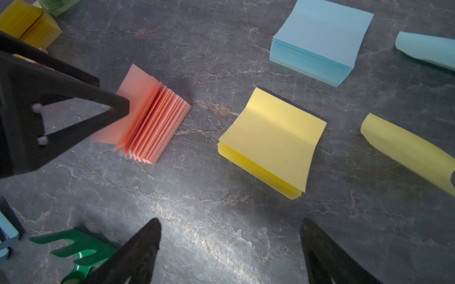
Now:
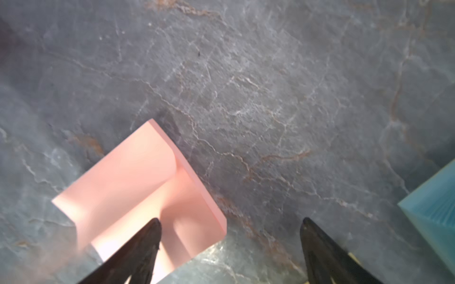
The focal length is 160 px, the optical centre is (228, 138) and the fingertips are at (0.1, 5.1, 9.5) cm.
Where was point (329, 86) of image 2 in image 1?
[218, 29]
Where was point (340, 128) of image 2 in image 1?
[229, 42]
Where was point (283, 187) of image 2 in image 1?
[213, 78]
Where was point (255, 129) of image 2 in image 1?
[192, 60]
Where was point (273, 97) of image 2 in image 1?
[196, 44]
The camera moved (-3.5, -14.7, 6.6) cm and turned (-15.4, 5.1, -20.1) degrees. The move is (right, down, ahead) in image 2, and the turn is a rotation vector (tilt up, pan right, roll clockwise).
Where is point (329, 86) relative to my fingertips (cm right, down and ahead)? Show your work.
Match in image 1: (218, 29)
Lens distortion: small, but non-square pixels can throw off triangulation
Depth by eye: about 9.4 cm
Right of the camera: about 6.0 cm
Down from the camera: about -2.9 cm
Offset = (right, down, depth) - fingertips = (6.0, -2.9, 9.4) - (0.1, 5.1, 9.5) = (5.9, -8.0, -0.1) cm
Between the fingers? no
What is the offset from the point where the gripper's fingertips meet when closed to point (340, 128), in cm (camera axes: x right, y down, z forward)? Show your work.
Match in image 1: (229, 42)
Lens distortion: small, but non-square pixels can throw off triangulation
Depth by eye: about 9.5 cm
Right of the camera = (x - centre x) * depth / focal length = (340 - 228) * 9.5 / 160 = 6.7 cm
Down from the camera = (y - centre y) * depth / focal length = (128 - 138) * 9.5 / 160 = -0.6 cm
Offset = (right, down, depth) - fingertips = (6.7, -0.6, 9.5) - (0.1, 5.1, 9.5) = (6.6, -5.7, 0.0) cm
Between the fingers? no
